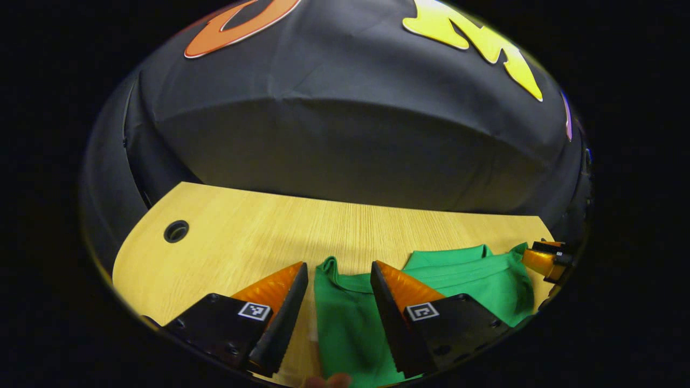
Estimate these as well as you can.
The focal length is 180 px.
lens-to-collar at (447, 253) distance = 7.4 inches
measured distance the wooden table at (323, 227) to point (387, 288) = 5.6 inches
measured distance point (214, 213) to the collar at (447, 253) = 13.9 inches
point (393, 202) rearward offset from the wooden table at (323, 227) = 2.0 inches
